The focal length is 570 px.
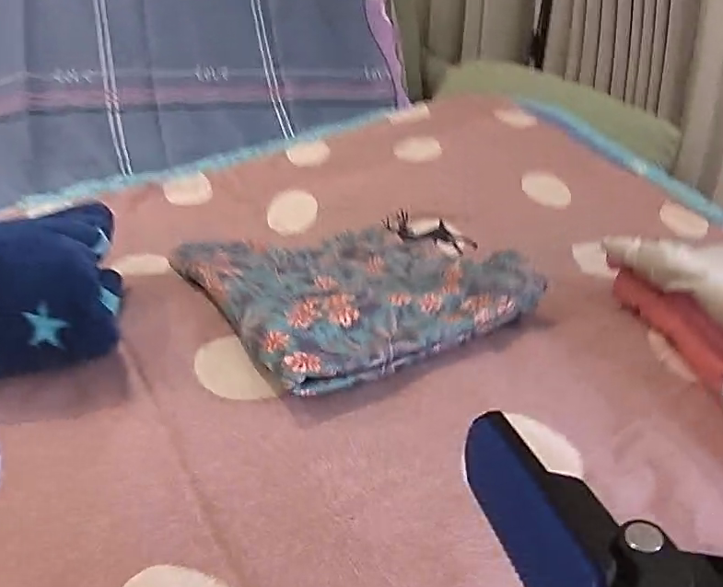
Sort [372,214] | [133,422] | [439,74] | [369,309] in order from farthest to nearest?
1. [439,74]
2. [372,214]
3. [369,309]
4. [133,422]

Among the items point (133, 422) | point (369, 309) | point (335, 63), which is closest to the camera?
point (133, 422)

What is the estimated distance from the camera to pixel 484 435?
4.48 inches

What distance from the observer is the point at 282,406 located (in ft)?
1.11

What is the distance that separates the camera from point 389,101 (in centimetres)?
115.9

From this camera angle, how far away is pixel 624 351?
0.40m

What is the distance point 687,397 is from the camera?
357 mm

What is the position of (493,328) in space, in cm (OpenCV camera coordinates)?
(9.7, 2.6, 40.7)

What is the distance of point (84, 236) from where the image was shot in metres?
0.36

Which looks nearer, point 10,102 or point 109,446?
point 109,446

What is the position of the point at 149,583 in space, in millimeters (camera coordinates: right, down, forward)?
(-91, 138, 226)

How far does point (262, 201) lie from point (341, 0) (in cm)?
64.6

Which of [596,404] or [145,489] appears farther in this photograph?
[596,404]

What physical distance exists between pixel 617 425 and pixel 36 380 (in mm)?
373

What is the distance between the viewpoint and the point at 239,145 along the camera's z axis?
3.169 ft

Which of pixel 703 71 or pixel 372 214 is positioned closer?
pixel 372 214

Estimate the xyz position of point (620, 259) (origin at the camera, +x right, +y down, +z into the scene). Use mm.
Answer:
(224, -25, 449)

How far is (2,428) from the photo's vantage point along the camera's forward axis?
27.9 cm

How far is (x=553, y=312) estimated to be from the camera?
44.2cm

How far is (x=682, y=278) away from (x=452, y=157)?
433mm

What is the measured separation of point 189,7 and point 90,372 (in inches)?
33.51

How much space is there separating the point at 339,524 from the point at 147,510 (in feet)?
0.32

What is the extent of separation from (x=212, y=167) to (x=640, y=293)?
0.64 meters
